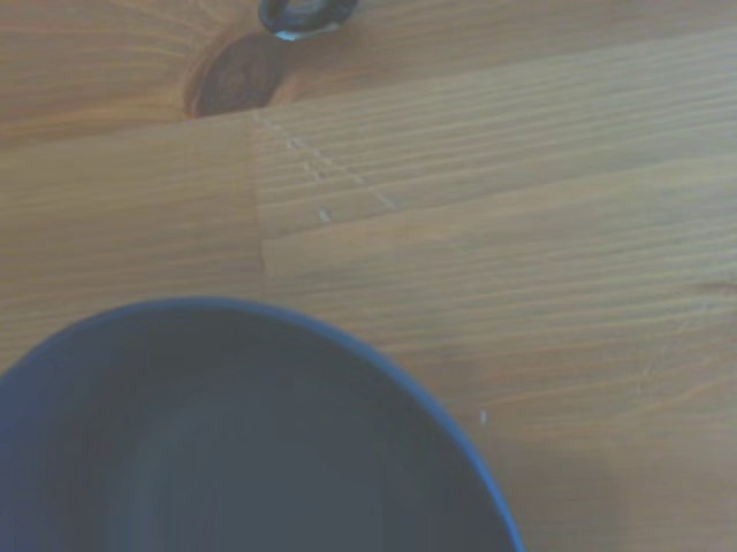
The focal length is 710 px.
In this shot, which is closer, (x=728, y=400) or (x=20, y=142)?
(x=728, y=400)

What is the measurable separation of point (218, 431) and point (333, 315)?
45 millimetres

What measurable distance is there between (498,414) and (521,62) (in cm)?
9.3

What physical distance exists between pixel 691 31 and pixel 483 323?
3.59 inches

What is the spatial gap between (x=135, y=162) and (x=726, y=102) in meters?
0.16

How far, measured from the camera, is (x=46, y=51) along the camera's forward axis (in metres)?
0.21

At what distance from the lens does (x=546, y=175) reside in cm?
18.6

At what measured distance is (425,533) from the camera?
18.5 cm

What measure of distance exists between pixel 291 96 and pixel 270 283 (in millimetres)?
53

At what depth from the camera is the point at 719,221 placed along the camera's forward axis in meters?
0.18

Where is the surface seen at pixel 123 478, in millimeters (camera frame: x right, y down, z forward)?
(-66, 55, 195)

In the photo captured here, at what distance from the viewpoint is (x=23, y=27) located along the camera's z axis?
21.2 centimetres

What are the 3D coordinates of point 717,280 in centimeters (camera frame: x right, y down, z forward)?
(8.7, 0.0, 17.8)

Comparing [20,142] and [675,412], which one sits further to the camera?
[20,142]

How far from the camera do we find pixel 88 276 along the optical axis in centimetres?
20.6

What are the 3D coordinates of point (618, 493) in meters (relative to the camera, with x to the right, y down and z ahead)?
(0.063, 0.054, 0.180)

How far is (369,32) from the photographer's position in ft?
0.64

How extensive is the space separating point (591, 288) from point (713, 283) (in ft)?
0.10

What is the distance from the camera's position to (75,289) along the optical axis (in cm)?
20.6

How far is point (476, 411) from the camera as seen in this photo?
186 millimetres
